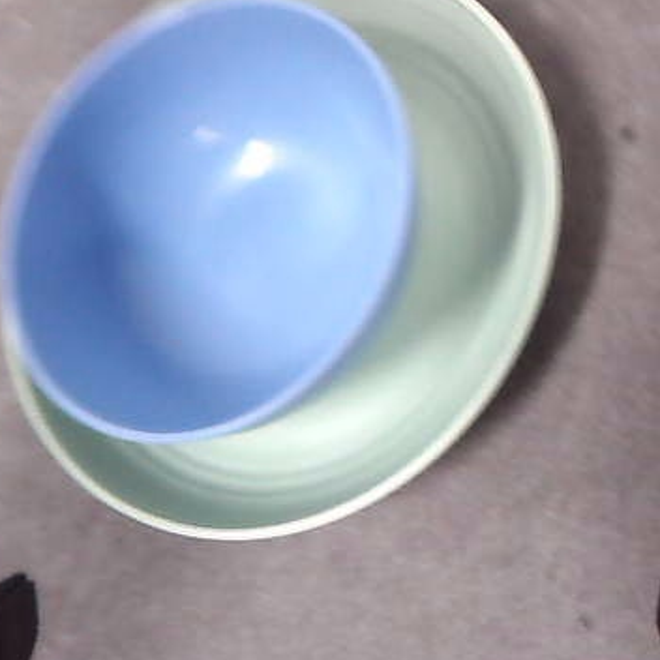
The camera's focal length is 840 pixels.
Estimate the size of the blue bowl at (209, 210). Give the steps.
Actual size ≈ 13.5 cm
Edge pixels: (65, 410), (349, 31)
Size in pixels = sqrt((349 - 65)^2 + (410 - 31)^2) = 474 px
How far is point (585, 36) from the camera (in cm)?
27.4
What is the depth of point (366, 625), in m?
0.265
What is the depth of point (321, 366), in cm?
22.9
